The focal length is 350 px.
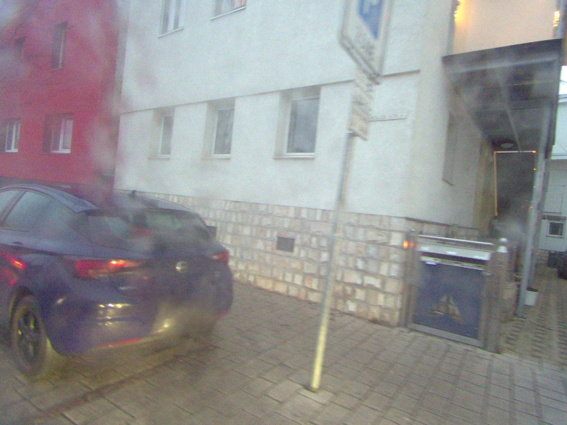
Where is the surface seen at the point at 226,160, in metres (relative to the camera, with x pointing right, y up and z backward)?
(-1.10, 0.97, -6.97)

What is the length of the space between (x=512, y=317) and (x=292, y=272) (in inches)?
161

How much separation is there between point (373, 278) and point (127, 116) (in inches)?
302

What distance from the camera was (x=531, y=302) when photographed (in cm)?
747

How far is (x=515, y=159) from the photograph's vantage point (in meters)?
10.0

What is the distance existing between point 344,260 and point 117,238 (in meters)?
3.24

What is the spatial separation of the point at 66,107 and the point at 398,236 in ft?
35.7

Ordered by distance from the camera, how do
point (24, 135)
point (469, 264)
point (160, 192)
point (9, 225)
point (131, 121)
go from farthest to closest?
point (24, 135), point (131, 121), point (160, 192), point (469, 264), point (9, 225)

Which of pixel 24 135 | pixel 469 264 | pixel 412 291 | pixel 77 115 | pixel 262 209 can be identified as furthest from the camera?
pixel 24 135

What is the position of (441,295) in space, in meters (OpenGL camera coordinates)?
(2.12, -1.07, -4.54)

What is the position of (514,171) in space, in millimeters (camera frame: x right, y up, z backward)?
(7059, 1208, -10370)

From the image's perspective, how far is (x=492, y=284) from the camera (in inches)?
165

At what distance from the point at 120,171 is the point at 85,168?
1.66m

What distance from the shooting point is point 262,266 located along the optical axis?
6216mm

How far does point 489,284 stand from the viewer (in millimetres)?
4204

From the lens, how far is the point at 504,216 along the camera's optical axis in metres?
11.8

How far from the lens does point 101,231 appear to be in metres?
2.72

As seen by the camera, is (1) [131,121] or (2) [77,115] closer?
(1) [131,121]

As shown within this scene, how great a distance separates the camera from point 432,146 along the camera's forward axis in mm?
5315

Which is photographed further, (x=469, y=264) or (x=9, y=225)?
(x=469, y=264)

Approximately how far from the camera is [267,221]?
6.21 m

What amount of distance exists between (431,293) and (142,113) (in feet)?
25.3

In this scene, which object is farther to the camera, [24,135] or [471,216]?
[24,135]
